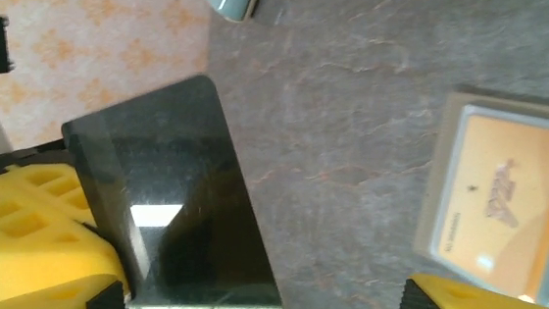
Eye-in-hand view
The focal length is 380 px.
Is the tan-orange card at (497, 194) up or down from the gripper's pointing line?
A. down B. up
A.
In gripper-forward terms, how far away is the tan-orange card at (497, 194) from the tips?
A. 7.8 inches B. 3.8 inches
B.
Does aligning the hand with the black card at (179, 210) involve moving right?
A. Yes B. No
B.
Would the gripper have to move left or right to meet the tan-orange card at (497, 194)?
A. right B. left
A.
